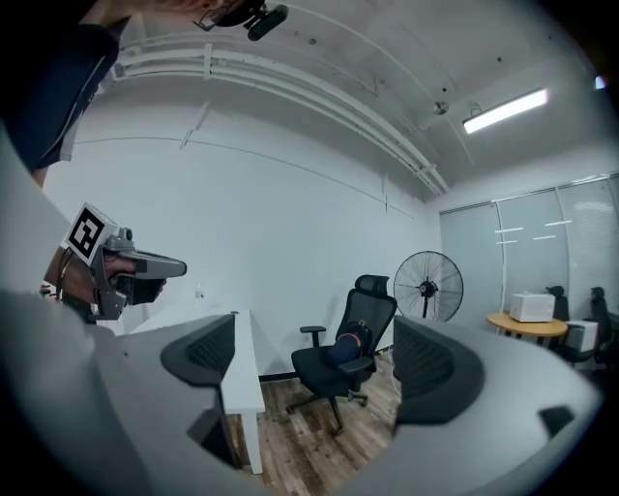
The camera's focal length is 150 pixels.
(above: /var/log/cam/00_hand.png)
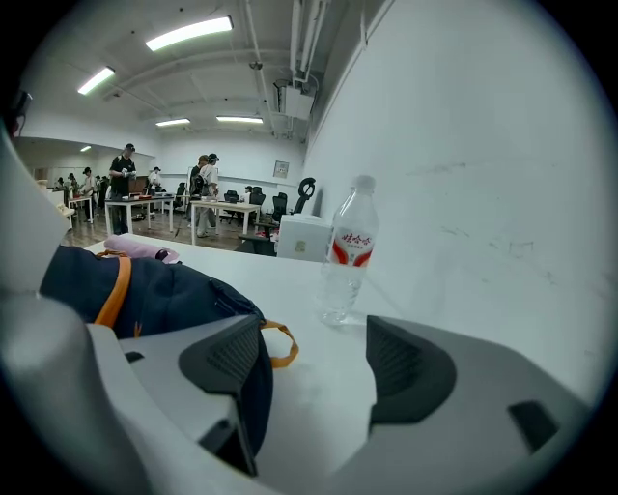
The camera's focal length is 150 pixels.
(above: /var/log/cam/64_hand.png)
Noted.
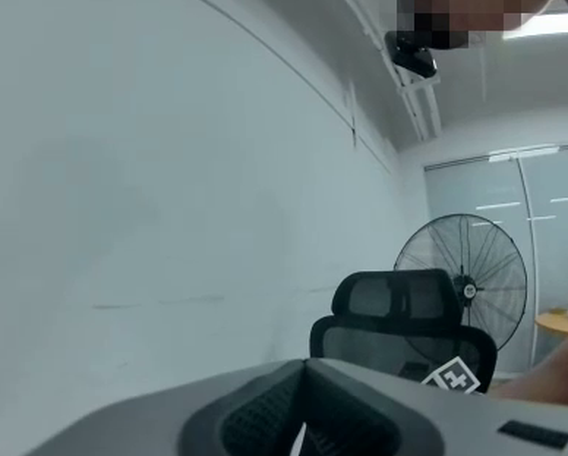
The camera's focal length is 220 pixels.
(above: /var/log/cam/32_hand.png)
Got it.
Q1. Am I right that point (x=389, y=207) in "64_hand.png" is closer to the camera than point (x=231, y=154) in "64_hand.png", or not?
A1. yes

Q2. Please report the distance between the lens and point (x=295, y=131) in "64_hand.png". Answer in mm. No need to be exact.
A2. 3784 mm

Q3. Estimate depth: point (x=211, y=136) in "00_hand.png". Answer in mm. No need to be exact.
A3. 1030 mm

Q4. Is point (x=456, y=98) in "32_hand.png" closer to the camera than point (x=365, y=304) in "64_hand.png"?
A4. no

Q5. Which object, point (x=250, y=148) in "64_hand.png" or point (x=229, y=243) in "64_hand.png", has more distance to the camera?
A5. point (x=250, y=148) in "64_hand.png"

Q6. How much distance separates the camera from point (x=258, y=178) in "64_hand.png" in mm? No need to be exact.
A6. 4334 mm

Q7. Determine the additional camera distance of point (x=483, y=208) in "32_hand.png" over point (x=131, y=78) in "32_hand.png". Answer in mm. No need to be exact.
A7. 1338 mm

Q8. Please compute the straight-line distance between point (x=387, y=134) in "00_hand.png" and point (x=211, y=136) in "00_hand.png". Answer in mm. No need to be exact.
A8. 1887 mm

